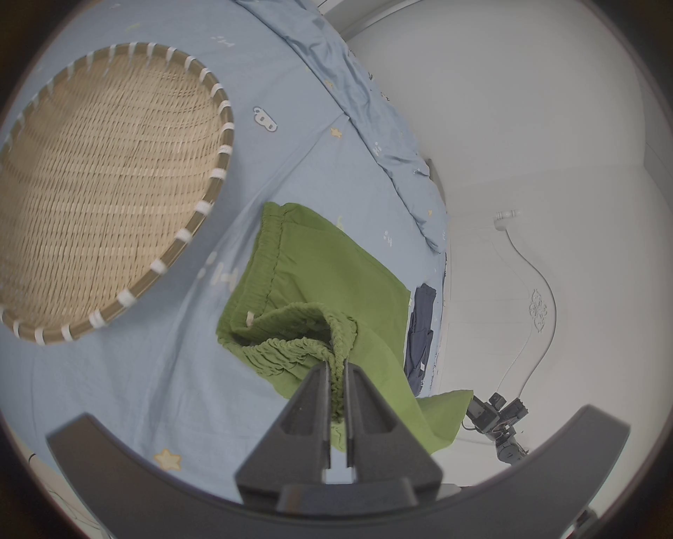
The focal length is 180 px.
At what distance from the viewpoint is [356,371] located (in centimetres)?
8.1

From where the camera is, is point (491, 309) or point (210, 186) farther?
point (491, 309)

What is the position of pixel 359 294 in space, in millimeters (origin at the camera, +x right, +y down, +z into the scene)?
(44, 47, 338)

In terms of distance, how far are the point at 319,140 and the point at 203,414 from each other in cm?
48.0

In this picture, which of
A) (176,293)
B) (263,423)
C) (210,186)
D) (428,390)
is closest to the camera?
(210,186)

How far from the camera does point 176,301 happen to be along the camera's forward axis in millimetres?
146

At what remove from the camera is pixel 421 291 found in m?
0.648

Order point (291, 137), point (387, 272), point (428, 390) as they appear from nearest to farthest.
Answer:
point (291, 137) → point (387, 272) → point (428, 390)

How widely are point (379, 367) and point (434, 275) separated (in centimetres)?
87.4

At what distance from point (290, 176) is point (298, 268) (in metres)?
0.151

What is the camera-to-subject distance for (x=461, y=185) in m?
1.412

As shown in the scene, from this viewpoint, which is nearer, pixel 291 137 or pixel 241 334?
pixel 241 334

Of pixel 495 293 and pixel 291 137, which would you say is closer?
pixel 291 137

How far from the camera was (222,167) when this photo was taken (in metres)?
0.123

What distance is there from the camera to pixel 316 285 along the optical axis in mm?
263

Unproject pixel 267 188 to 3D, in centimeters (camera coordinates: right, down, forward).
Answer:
(-9.6, -11.5, 23.6)

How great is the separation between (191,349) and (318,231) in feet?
0.749

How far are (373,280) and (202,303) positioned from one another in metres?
0.306

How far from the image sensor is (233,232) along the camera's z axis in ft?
0.648

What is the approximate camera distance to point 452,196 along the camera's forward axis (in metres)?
1.457

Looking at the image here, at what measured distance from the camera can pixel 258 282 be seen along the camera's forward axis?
7.78 inches

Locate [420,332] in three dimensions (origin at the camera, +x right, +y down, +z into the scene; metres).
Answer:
(0.314, 0.231, 0.620)

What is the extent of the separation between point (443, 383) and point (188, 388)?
1069mm
